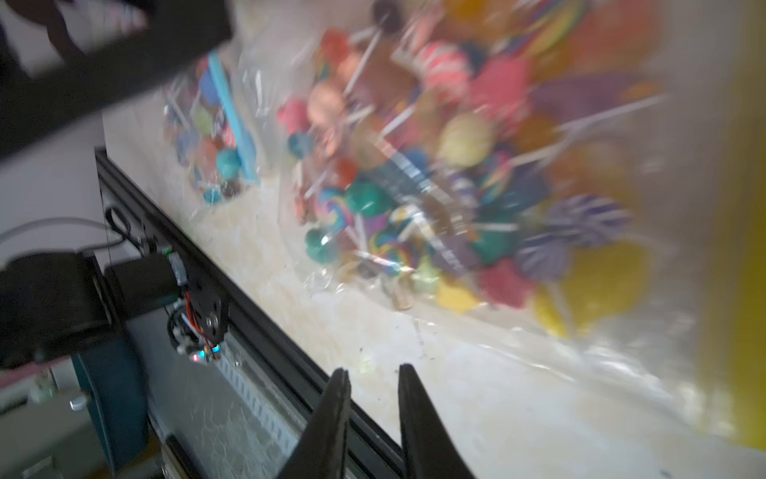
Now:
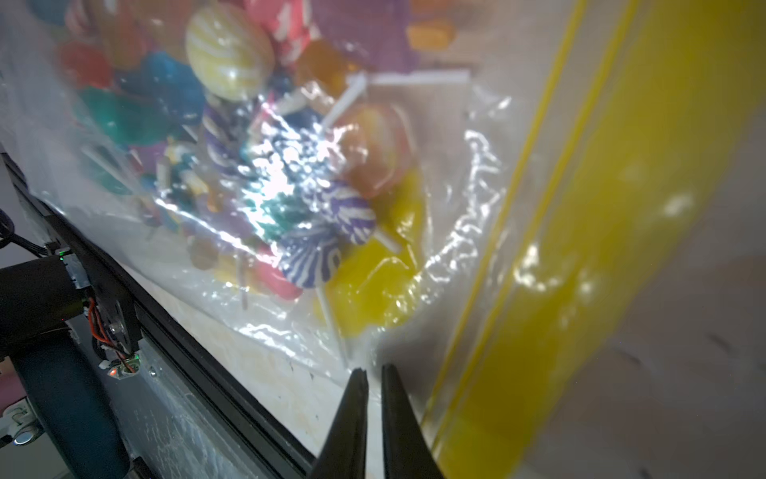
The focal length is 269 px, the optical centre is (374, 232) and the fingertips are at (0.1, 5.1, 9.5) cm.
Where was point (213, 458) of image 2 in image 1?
[283, 441]
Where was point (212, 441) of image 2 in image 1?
[290, 426]
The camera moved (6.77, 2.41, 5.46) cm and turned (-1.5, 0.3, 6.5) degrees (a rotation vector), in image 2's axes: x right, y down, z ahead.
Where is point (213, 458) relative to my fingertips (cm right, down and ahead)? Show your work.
In image 1: (283, 441)
Lens distortion: small
Without the rotation = (283, 441) rotated by (1.5, -0.3, -6.5) degrees = (307, 439)
Parallax in x = 307 - 213 = 94 px
Pixels from centre = 307 - 374 = -67 px
Depth = (focal length · move right - pixels from centre · move ahead) / parallax = (269 · 6.77 - (-67) · 5.46) / 94 = (1821.13 - (-365.82)) / 94 = 2186.95 / 94 = 23.3 cm
Right of the camera ≈ -14.0 cm
Down from the camera ≈ 18.3 cm
From the fingertips = (right, down, depth) - fingertips = (-14.0, 18.3, 23.3) - (0.1, 5.1, 9.5) = (-14.1, 13.2, 13.8) cm
Would closing now pinch that exact spot? no
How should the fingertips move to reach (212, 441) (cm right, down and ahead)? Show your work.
In image 1: (290, 426)
Lens distortion: small
Without the rotation = (290, 426) rotated by (1.5, -0.3, -6.5) degrees = (312, 424)
Parallax in x = 312 - 212 = 100 px
Pixels from centre = 312 - 374 = -62 px
Depth = (focal length · move right - pixels from centre · move ahead) / parallax = (269 · 6.77 - (-62) · 5.46) / 100 = (1821.13 - (-338.52)) / 100 = 2159.65 / 100 = 21.6 cm
Right of the camera ≈ -13.0 cm
Down from the camera ≈ 15.7 cm
From the fingertips = (right, down, depth) - fingertips = (-13.0, 15.7, 21.6) - (0.1, 5.1, 9.5) = (-13.1, 10.6, 12.1) cm
Would closing now pinch that exact spot? no
